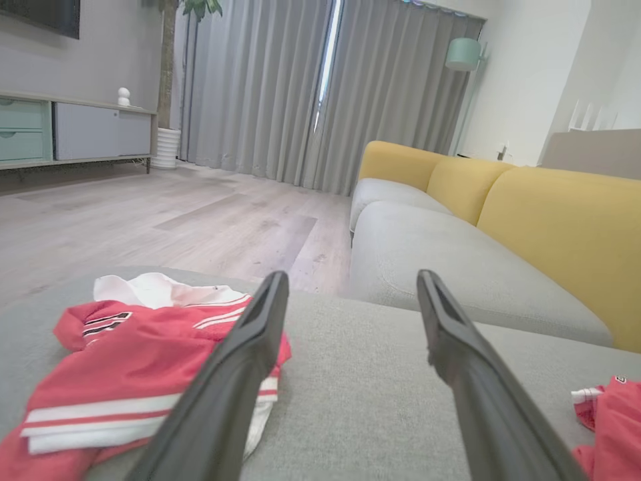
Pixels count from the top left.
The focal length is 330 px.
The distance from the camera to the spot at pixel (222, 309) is 36.7 centimeters.
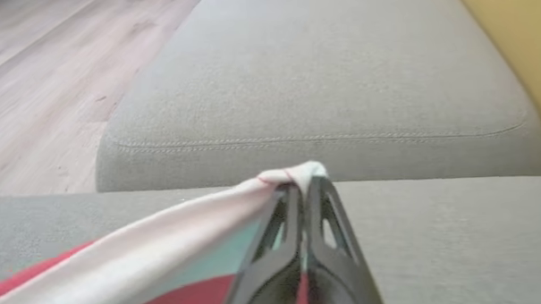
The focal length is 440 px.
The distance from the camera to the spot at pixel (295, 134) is 50.9 centimeters.
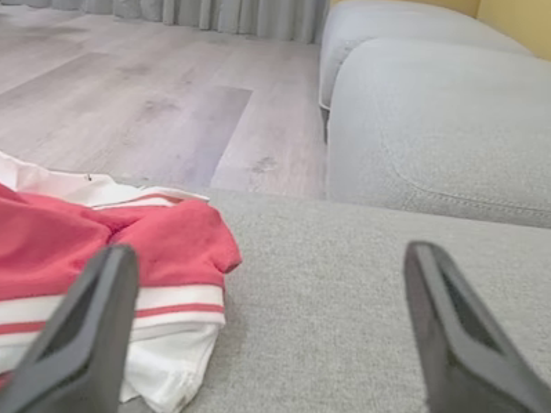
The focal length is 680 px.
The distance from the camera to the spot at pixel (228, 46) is 335.4 centimeters.
